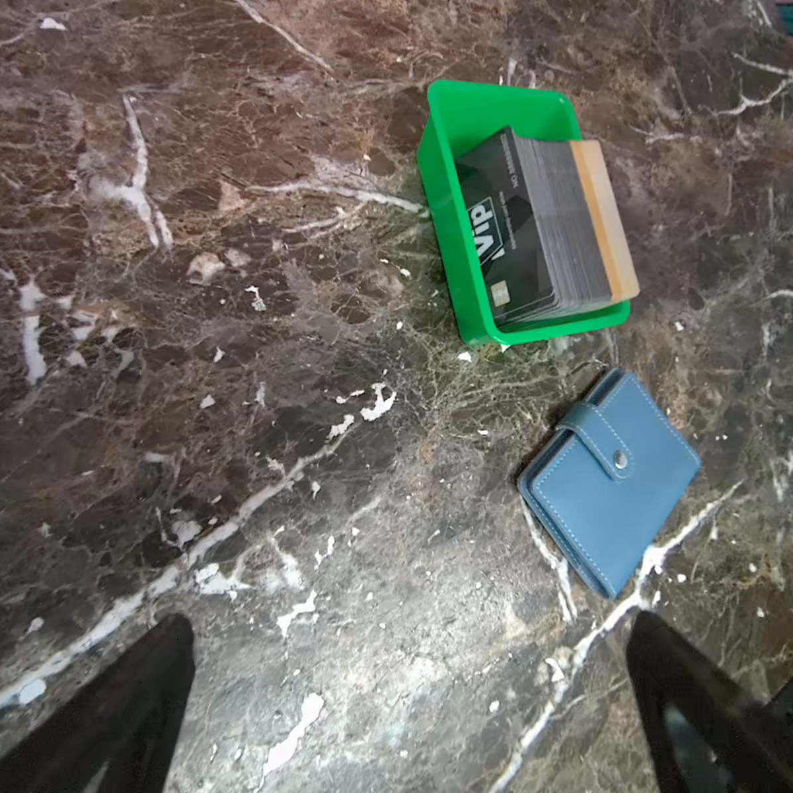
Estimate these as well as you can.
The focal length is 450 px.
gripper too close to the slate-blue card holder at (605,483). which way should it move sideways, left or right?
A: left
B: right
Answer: A: left
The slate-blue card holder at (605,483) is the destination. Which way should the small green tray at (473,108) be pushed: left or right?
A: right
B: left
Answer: A: right
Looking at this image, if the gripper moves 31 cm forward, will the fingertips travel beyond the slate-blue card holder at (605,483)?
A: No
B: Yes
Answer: B: Yes
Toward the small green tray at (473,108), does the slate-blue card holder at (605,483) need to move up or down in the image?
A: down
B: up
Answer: B: up
